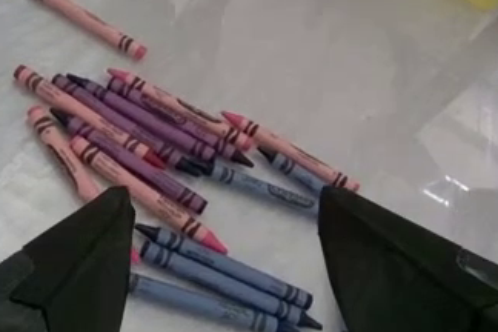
**If I wanted my jaws lined up with the blue-grey paper-wrapped crayon at x=146, y=288, how far would I slide sideways?**
Left by 2.4 cm

**If I wanted my jaws lined up with the pink crayon at x=172, y=214, how far would I slide sideways?**
Left by 1.4 cm

**If I wanted my jaws lined up with the pink-red crayon at x=85, y=19, how far would I slide sideways?**
Left by 6.7 cm

**What's the camera depth reading for the pink-red crayon at x=85, y=19?**
29.6 cm

**tcp to the pink crayon at x=172, y=214 along the approach axis, how far**
10.5 cm

